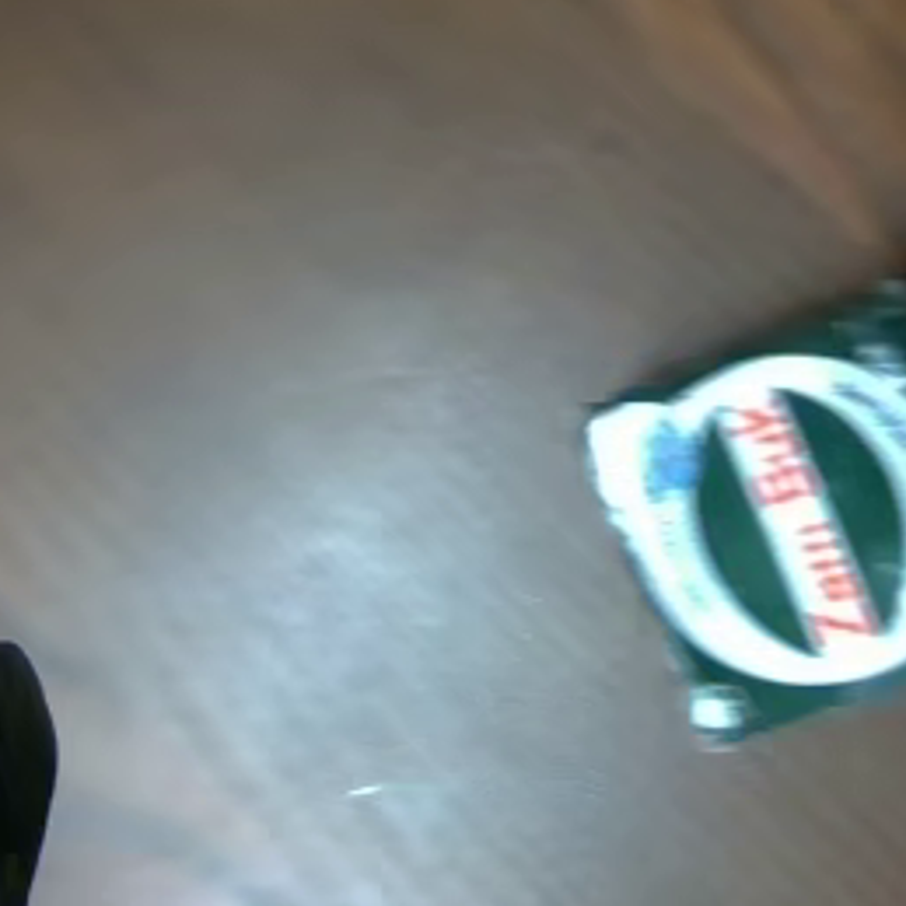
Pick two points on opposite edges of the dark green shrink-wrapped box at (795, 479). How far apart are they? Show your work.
Physical size ≈ 6.1 cm
Opposite edges: (742, 347), (880, 687)
Apparent size = sqrt((880 - 742)^2 + (687 - 347)^2) = 367 px
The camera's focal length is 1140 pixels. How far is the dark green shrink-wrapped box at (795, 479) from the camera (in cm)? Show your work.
Depth = focal length * physical size / apparent size = 1140 * 6.1 / 367 = 18.9 cm
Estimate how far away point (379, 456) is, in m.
0.24
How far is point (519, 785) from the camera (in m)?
0.23
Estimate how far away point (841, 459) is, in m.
0.19
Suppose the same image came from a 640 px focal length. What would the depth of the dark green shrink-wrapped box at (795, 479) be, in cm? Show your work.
Depth = focal length * physical size / apparent size = 640 * 6.1 / 367 = 10.6 cm
